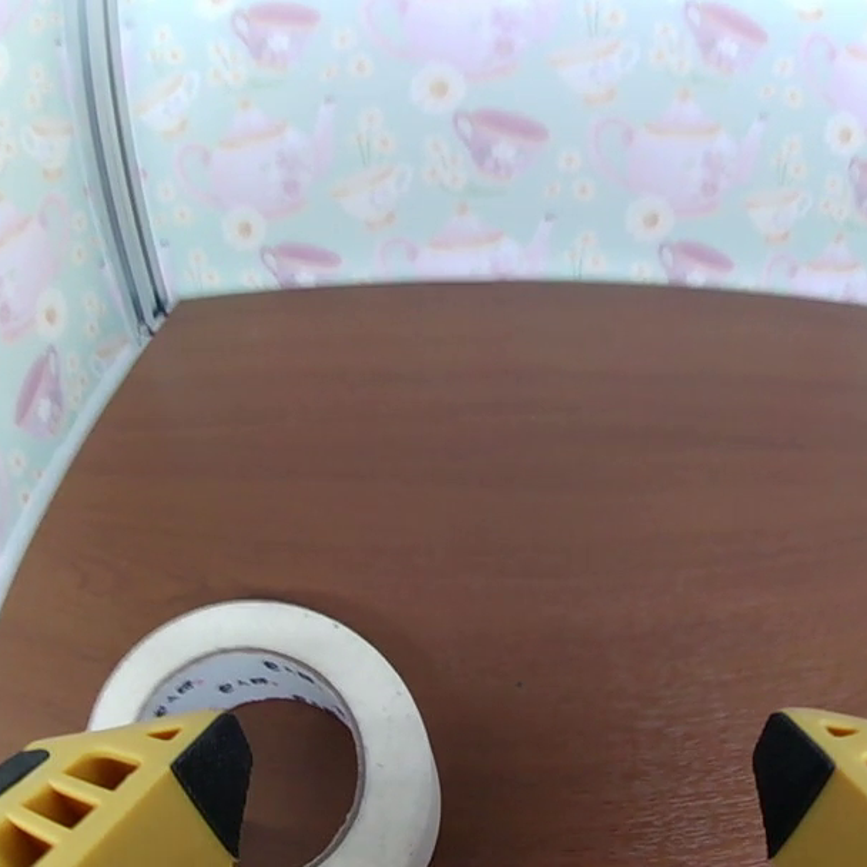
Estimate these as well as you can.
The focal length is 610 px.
Q: Side of the tape roll at (380, 706) with respect to the end effector: left or right? Answer in a sentence.
A: The side of the gripper that the tape roll at (380, 706) is on is the left.
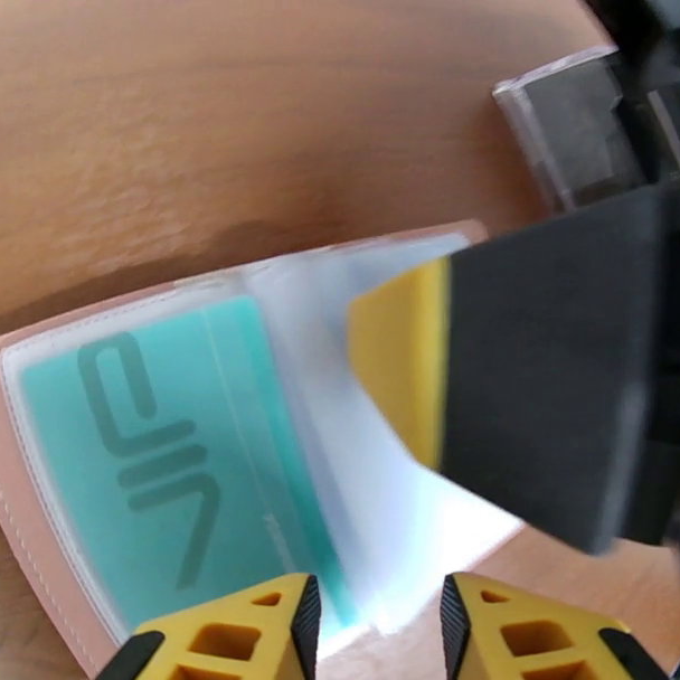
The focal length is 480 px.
Q: Side of the teal card at (151, 447) with respect to the end effector: left or right? Answer in a sentence.
A: The side of the gripper that the teal card at (151, 447) is on is the left.
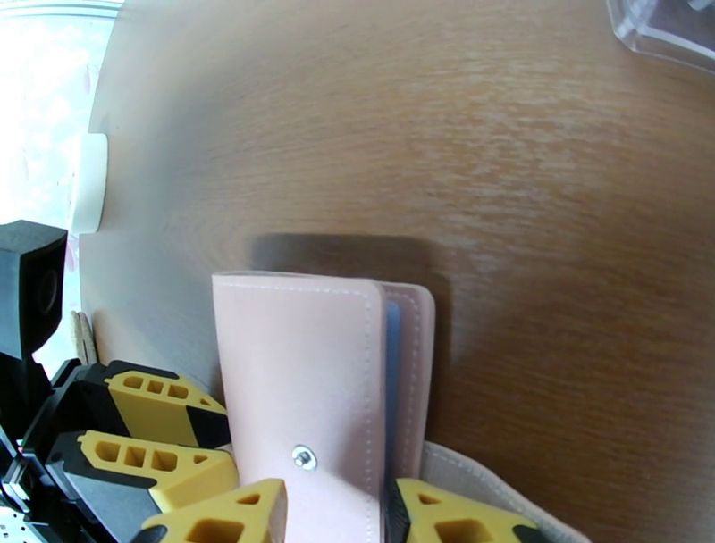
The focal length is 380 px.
Q: Side of the snap at (304, 458) with respect to the end effector: left or right? Answer in a sentence.
A: The side of the gripper that the snap at (304, 458) is on is the left.
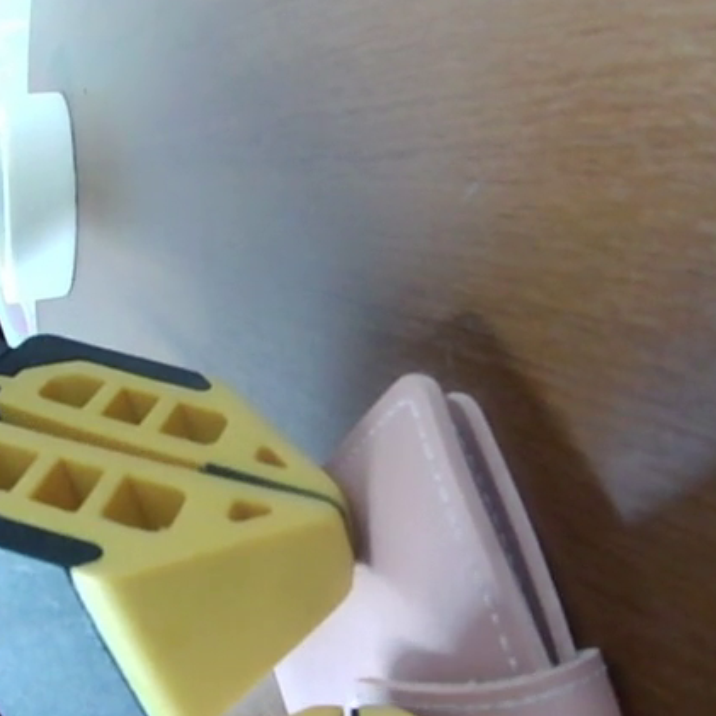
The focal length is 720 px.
Q: Side of the white roll with respect to the end effector: left or right? Answer in a sentence.
A: The side of the gripper that the white roll is on is the left.
